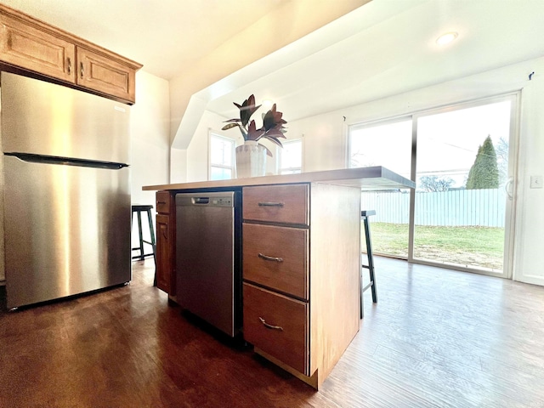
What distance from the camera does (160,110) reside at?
3100 millimetres

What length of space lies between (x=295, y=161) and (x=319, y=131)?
0.84 m

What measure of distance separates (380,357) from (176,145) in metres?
3.38

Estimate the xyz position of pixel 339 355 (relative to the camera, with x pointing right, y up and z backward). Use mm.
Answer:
(346, -777, -1101)

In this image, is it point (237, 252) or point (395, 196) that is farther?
point (395, 196)

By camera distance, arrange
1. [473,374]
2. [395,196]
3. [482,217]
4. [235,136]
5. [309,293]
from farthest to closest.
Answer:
[235,136] → [395,196] → [482,217] → [473,374] → [309,293]

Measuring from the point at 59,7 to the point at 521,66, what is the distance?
15.2 feet

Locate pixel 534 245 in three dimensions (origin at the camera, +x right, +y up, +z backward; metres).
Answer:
(2.83, -0.44, -2.32)

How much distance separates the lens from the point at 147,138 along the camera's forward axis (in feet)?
9.79

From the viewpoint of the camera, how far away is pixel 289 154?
15.8 feet

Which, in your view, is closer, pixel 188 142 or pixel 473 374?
pixel 473 374

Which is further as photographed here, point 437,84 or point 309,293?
point 437,84

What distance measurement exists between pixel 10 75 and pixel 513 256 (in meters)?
4.90

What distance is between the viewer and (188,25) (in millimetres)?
2092

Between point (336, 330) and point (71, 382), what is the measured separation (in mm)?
1188

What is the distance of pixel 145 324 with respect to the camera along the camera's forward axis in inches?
54.7

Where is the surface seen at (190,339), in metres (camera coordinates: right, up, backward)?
(-0.47, -0.78, -1.24)

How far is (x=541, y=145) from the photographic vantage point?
7.49 ft

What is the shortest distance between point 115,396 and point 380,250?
11.8 ft

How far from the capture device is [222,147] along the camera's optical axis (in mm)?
4434

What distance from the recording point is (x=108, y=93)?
6.54ft

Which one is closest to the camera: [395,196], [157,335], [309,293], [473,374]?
[309,293]

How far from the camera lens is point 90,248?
6.04 feet
